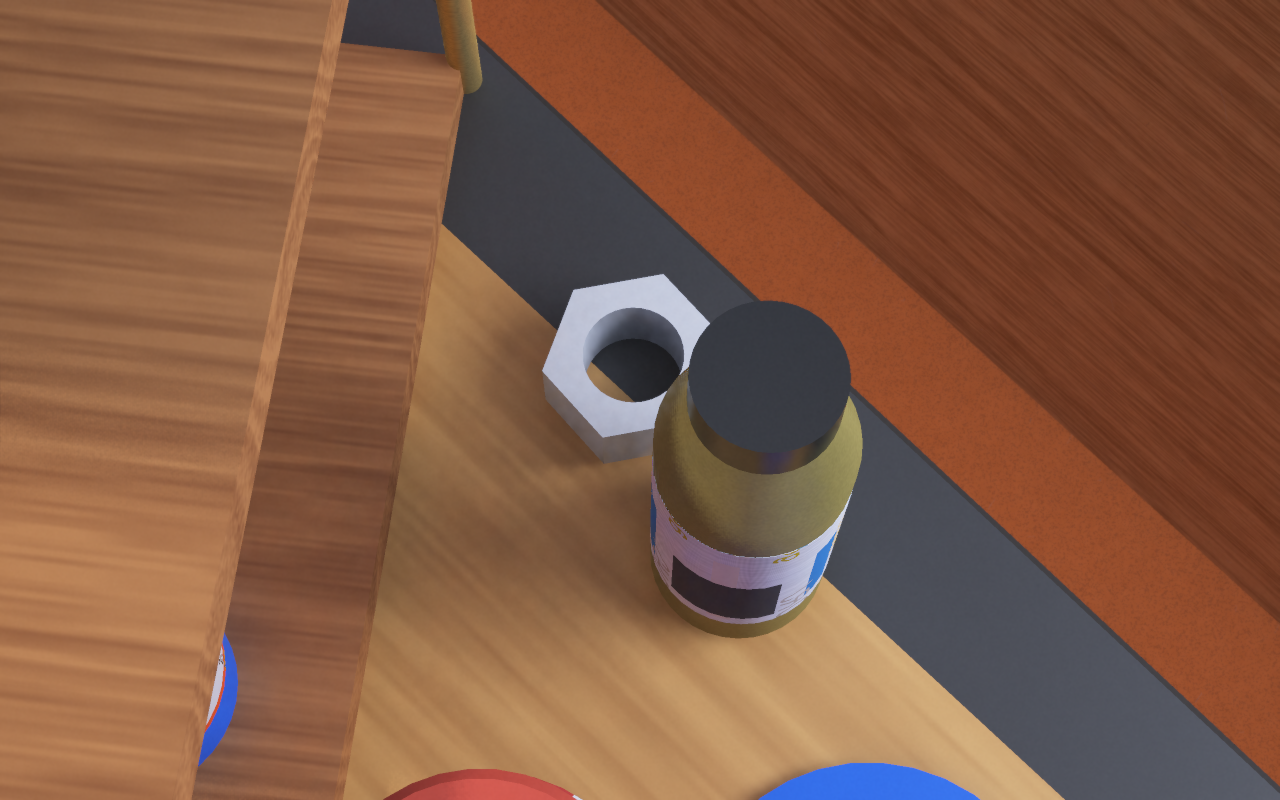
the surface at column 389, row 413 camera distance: 0.48 metres
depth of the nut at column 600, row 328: 0.49 metres
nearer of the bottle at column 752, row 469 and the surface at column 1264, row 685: the bottle at column 752, row 469
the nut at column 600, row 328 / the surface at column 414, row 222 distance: 0.06 metres
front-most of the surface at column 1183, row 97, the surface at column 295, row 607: the surface at column 295, row 607
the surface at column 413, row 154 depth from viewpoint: 0.51 metres
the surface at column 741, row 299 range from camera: 0.51 metres
